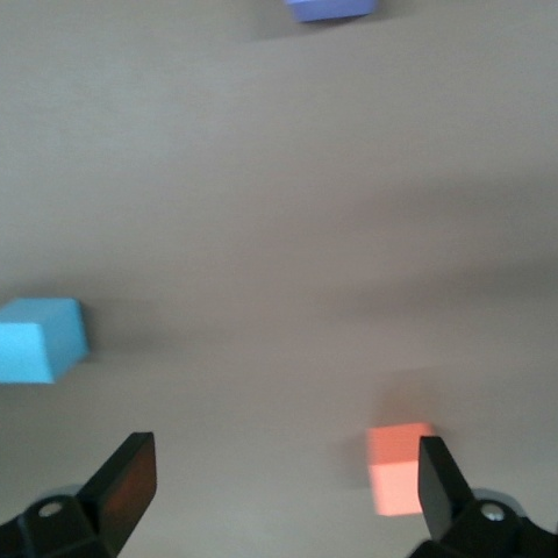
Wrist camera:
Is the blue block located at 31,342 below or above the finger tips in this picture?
Above
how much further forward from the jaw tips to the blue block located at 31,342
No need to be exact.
About 24 centimetres
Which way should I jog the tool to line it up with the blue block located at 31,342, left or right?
Left
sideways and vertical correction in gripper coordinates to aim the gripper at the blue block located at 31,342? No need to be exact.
Left 24 centimetres; down 2 centimetres
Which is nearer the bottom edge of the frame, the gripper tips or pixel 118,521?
Pixel 118,521
